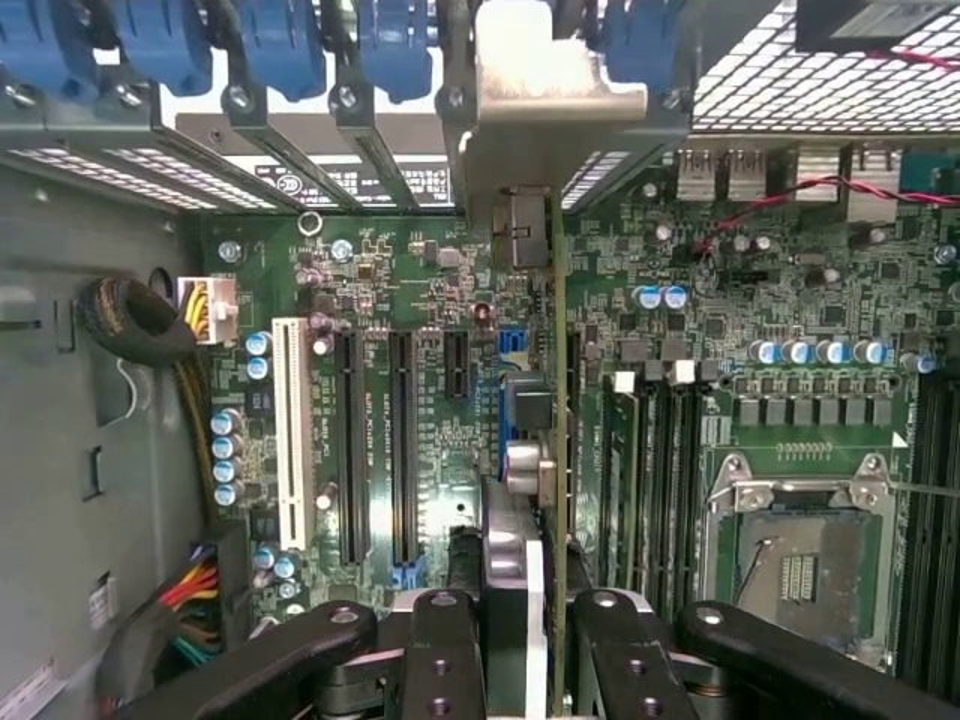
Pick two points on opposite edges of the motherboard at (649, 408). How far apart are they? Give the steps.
Real span ≈ 27.3 cm
Opposite edges: (213, 372), (915, 430)
Span in the image = √((915 - 213)² + (430 - 372)²) = 704 px
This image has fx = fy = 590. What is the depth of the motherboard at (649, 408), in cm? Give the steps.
Depth = focal length × real span / span in the image = 590 × 27.3 / 704 = 22.9 cm
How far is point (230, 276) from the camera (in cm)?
22.0
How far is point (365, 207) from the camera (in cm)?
21.2
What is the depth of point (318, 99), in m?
0.110
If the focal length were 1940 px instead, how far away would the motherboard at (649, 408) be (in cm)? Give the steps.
Depth = focal length × real span / span in the image = 1940 × 27.3 / 704 = 75.2 cm
